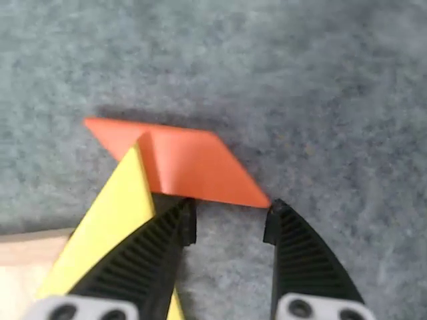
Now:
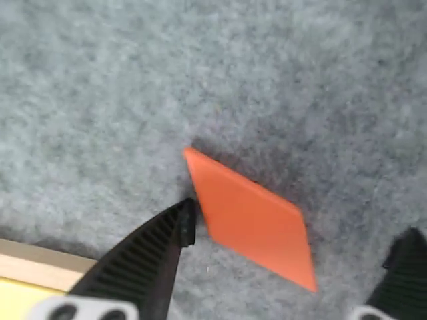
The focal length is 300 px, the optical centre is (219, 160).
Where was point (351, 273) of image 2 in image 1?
[307, 176]
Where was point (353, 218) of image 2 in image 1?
[277, 118]
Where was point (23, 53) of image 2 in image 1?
out of view
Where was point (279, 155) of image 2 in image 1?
[175, 89]
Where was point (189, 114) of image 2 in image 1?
[81, 89]
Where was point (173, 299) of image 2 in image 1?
hidden
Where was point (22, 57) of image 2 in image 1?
out of view
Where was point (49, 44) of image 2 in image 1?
out of view
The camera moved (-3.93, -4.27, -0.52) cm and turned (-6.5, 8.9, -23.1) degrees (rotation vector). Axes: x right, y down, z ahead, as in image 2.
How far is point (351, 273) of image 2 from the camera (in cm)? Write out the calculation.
In image 1: (307, 176)
Lens distortion: small
Corrected for the turn = (307, 176) rotated by (6.5, -8.9, 23.1) degrees = (253, 166)
Parallax in y = 166 - 273 = -107 px
Pixels from centre = 166 - 160 = 6 px
Depth = (focal length × move down - pixels from centre × move ahead) / parallax = (300 × (-4.27) - 6 × (-0.52)) / (-107) = (-1281 - (-3.12)) / (-107) = -1277.88 / (-107) = 11.9 cm
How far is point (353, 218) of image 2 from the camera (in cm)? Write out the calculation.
In image 1: (277, 118)
Lens distortion: small
Corrected for the turn = (277, 118) rotated by (6.5, -8.9, 23.1) degrees = (250, 102)
Parallax in y = 102 - 218 = -116 px
Pixels from centre = 102 - 160 = -58 px
Depth = (focal length × move down - pixels from centre × move ahead) / parallax = (300 × (-4.27) - (-58) × (-0.52)) / (-116) = (-1281 - 30.16) / (-116) = -1311.16 / (-116) = 11.3 cm
